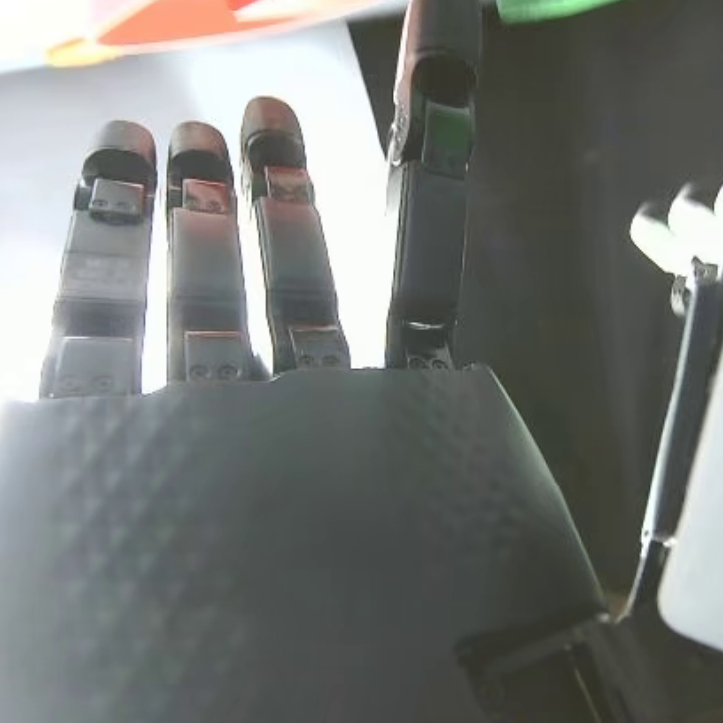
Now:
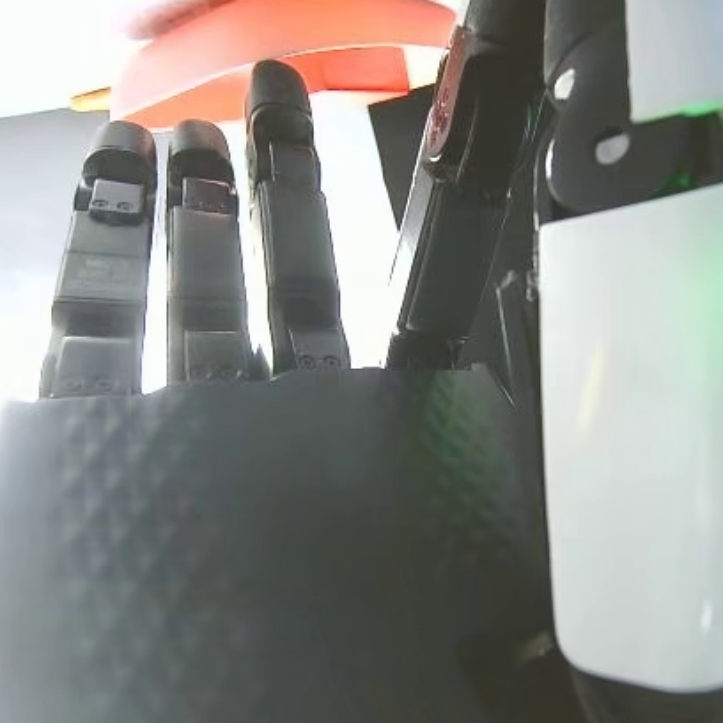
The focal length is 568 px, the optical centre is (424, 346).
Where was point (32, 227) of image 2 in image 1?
[26, 193]
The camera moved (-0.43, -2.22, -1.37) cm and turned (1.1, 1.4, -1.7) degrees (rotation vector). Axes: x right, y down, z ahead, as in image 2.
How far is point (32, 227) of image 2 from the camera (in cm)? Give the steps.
Same point in image 1: (26, 193)
Lens distortion: too large to triangulate
Depth by eye ≈ 37.4 cm
